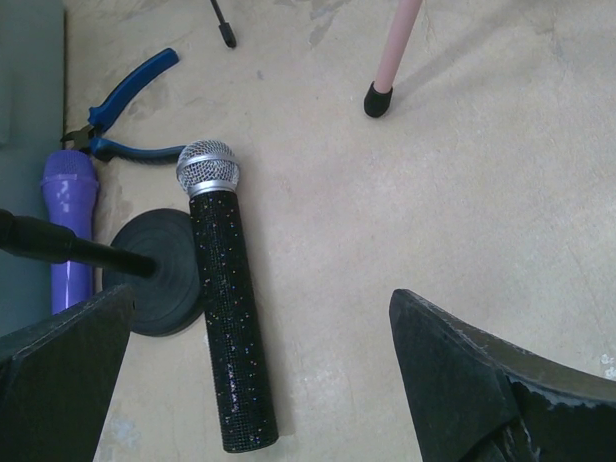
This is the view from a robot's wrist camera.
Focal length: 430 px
Input: how far forward must the claw go to be level with the black-silver microphone at pixel 207,166
Round it. Tell me briefly.
Output: Estimated 17cm.
Input: How far is the purple plastic microphone at pixel 69,182 beyond where the jaws currently end, along the gripper axis? Round it. Tell me briefly.
Output: 20cm in the pointing direction.
Input: Is the black-silver microphone at pixel 207,166 leftward or rightward of the gripper? Tell me briefly.
Output: For the black-silver microphone at pixel 207,166, it's left.
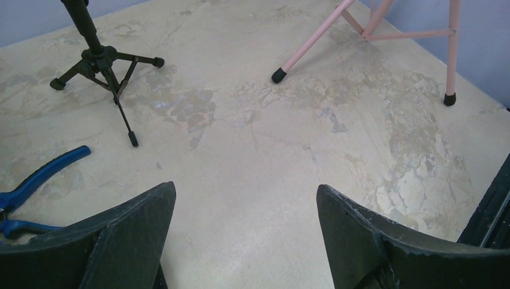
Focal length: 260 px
Input: how far forward must the claw go to be level with the tripod at pixel 100,56
Round it. Tell me briefly.
Output: Estimated 22cm.
Input: Is the tripod at pixel 100,56 leftward or rightward of the gripper? Tell me briefly.
Output: For the tripod at pixel 100,56, it's left.
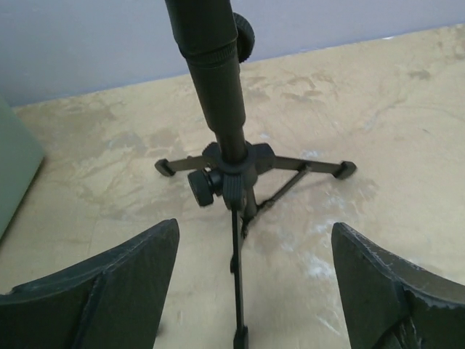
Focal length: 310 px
Input: Is the black mic tripod at pixel 213,32 leftward or rightward of the gripper? Tell me briefly.
Output: For the black mic tripod at pixel 213,32, it's left.
